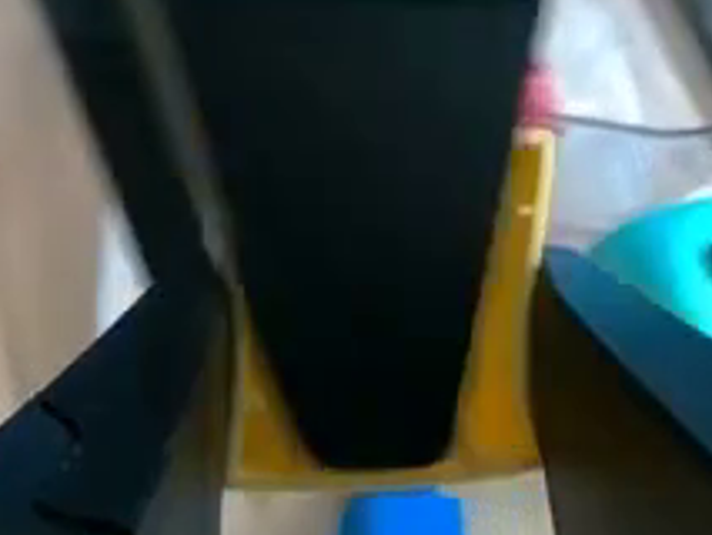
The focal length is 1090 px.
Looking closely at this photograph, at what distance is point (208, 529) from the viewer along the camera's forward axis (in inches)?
3.54

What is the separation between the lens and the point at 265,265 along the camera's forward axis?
77 mm

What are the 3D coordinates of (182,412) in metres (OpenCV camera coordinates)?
(-0.012, 0.010, 0.075)

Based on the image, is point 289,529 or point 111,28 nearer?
point 111,28

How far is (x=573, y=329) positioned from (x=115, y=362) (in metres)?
0.036

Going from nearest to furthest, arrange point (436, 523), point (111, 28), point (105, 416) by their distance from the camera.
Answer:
1. point (105, 416)
2. point (111, 28)
3. point (436, 523)

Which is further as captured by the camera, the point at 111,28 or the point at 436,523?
the point at 436,523

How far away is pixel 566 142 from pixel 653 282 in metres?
0.127

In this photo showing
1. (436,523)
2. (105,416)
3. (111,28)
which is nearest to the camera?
(105,416)

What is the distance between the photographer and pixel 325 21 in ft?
0.236

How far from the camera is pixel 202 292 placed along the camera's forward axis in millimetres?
95

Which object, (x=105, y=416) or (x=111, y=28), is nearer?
(x=105, y=416)

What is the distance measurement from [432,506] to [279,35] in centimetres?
29.6

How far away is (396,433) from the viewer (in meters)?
0.084

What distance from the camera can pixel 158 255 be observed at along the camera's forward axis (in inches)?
5.82

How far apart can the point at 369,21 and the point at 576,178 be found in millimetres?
414

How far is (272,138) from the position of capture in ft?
0.245

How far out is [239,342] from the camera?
95 millimetres

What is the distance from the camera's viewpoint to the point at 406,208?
7.9 centimetres

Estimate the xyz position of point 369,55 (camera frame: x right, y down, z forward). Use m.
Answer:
(0.001, -0.015, 0.074)

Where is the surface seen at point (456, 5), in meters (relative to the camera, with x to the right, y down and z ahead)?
(0.007, -0.018, 0.074)

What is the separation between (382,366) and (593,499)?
0.84 inches

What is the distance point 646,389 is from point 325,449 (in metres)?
0.023
